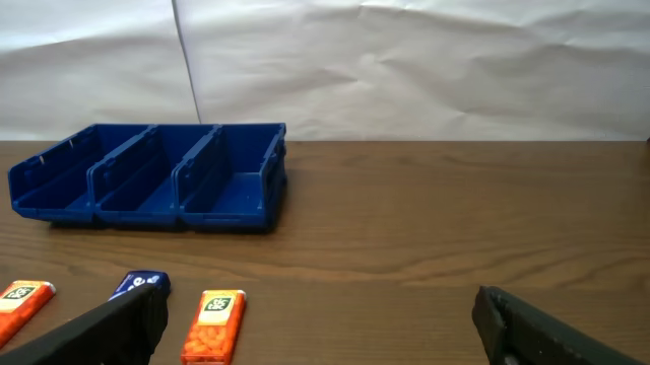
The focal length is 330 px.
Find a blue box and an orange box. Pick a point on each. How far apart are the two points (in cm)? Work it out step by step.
Blue box: at (147, 274), depth ≈ 30.3 cm
Orange box: at (208, 348), depth ≈ 24.7 cm
Difference across the image ≈ 8.5 cm
Depth difference = 30.3 - 24.7 = 5.6 cm
Straight-line distance = sqrt(difference across the image^2 + depth difference^2) = sqrt(8.5^2 + 5.6^2) = 10.2 cm
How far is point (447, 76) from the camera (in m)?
0.528
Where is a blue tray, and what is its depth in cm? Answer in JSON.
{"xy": [217, 171], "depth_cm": 45.0}
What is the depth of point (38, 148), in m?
0.616
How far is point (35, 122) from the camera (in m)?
0.631
